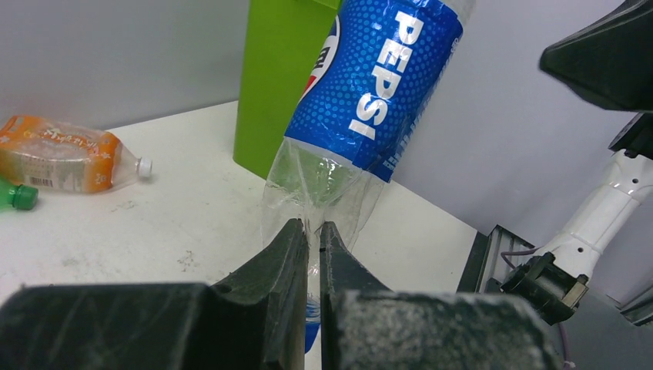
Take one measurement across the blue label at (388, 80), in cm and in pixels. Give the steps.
True size ≈ 5.1 cm
Edge pixels: (322, 50), (428, 98)
Size in the image = √((428 − 322)² + (98 − 50)²) = 116 px
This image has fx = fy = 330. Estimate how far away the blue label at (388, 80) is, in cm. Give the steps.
Depth = focal length × true size ÷ size in the image = 330 × 5.1 ÷ 116 = 14.5 cm
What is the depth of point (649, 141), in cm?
44.6
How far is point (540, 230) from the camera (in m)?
0.757
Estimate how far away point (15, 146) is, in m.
0.443
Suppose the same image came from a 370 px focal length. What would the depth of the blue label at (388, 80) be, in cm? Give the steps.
Depth = focal length × true size ÷ size in the image = 370 × 5.1 ÷ 116 = 16.3 cm
